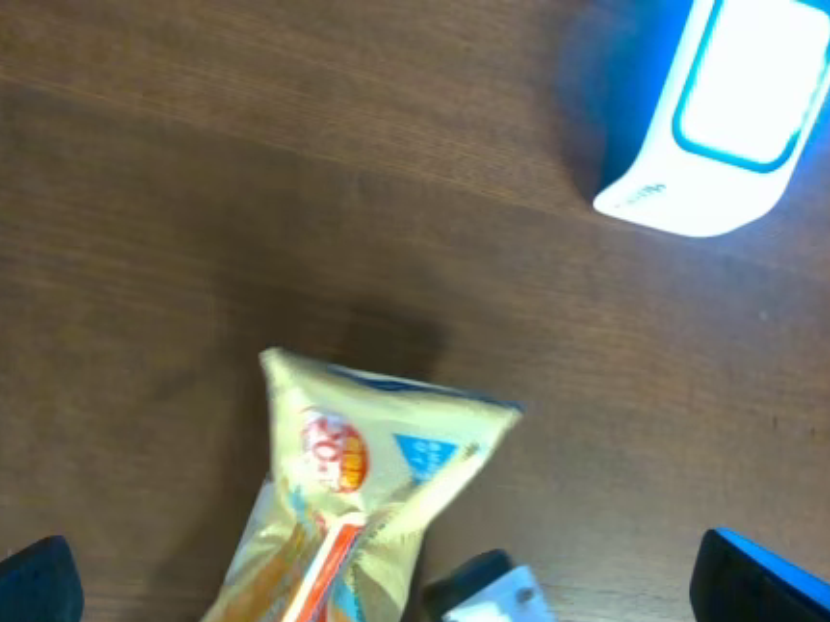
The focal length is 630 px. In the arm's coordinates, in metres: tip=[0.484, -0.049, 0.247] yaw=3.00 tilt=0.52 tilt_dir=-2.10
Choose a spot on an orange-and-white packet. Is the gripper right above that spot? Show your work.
Orange-and-white packet: at (382, 440)
Spot straight below the gripper: (303, 436)
Error right in the image ≈ 0.034 m
Error up in the image ≈ -0.002 m
Image right, in the arm's axes = (cos(yaw), sin(yaw)) = (cos(3.00), sin(3.00)) = (-0.990, 0.141)
Image up, in the arm's axes = (-sin(yaw), cos(yaw)) = (-0.141, -0.990)
Move = error right · image right + error up · image up = 0.034 · (-0.990, 0.141) + (-0.002) · (-0.141, -0.990) = (-0.033, 0.007) m
Target = tip + move = (0.484, -0.049) + (-0.033, 0.007) = (0.451, -0.042) m
Length of the move = √((-0.033)² + 0.007²) = 0.034 m
Lined up (within 0.02 m)? 0.034 ≥ 0.02, so no
